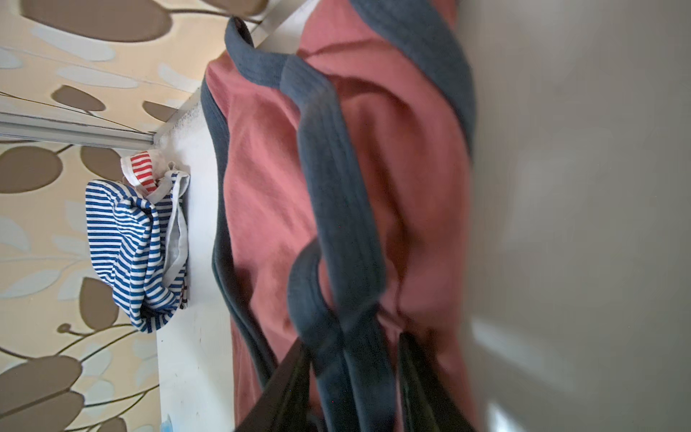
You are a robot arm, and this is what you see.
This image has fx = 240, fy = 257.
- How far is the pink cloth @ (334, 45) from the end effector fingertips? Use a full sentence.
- The pink cloth @ (334, 45) is located 108 mm from the end effector's fingertips.
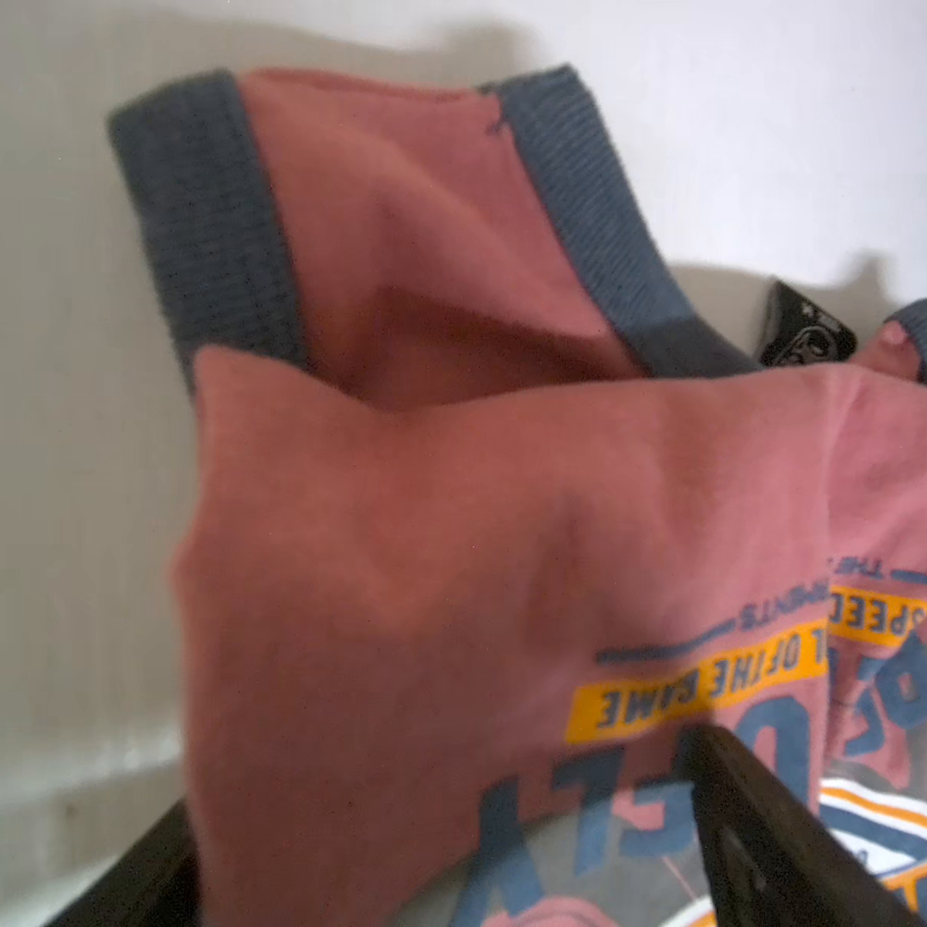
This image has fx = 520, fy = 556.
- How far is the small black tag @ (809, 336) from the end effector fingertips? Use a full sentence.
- The small black tag @ (809, 336) is located 127 mm from the end effector's fingertips.
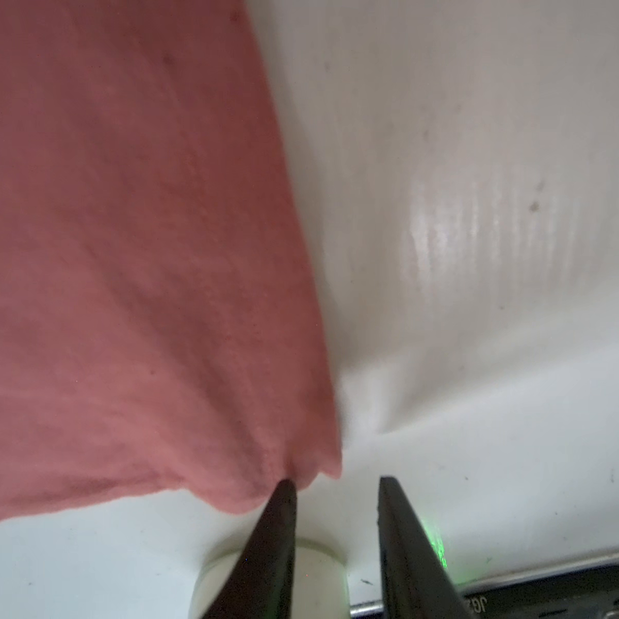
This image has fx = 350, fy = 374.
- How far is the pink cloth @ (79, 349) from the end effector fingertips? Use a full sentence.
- The pink cloth @ (79, 349) is located 71 mm from the end effector's fingertips.
